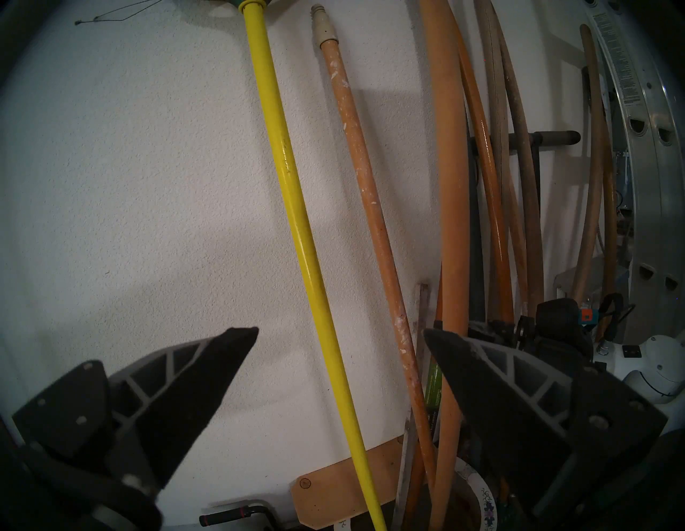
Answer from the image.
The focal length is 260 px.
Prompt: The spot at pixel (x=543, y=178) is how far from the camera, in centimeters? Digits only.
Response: 58.1

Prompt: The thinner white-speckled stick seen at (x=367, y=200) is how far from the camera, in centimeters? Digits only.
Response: 34.8

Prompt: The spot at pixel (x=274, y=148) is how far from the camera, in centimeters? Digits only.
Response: 27.9

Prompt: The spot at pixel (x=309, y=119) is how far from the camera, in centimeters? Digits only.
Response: 37.3

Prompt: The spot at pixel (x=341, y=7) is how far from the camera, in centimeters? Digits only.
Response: 33.6

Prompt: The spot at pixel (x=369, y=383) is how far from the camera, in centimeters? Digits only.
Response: 55.9

